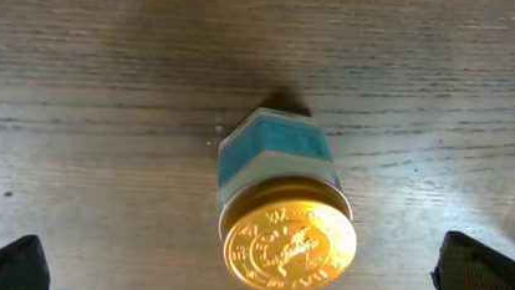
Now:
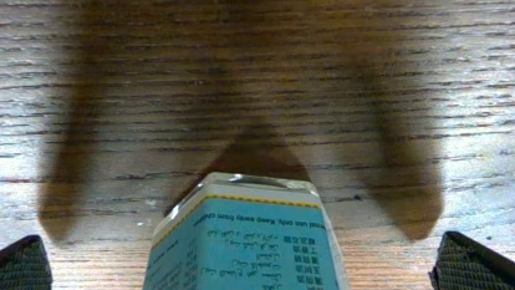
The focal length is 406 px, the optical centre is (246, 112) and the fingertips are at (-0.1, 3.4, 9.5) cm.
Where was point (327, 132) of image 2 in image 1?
[326, 88]
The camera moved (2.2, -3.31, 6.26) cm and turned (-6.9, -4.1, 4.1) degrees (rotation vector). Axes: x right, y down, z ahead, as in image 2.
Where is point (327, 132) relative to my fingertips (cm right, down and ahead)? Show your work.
Same point in image 1: (326, 88)
Lens distortion: small
With the camera's turn undone = (326, 88) rotated by (6.9, 4.1, -4.1) degrees = (354, 31)
Disparity in y = 31 - 132 = -101 px
Pixels from centre = 31 - 112 = -81 px
Depth = (focal length * move down - pixels from centre * move ahead) / disparity = (406 * (-3.31) - (-81) * 6.26) / (-101) = (-1343.86 - (-507.06)) / (-101) = -836.8 / (-101) = 8.3 cm
Right of the camera = (x - centre x) * depth / focal length = (327 - 246) * 8.3 / 406 = 1.7 cm
Down from the camera = (y - centre y) * depth / focal length = (132 - 112) * 8.3 / 406 = 0.4 cm
Offset = (right, down, depth) - fingertips = (1.7, 0.4, 8.3) - (-0.1, 3.4, 9.5) = (1.8, -3.0, -1.2) cm
Between the fingers? no
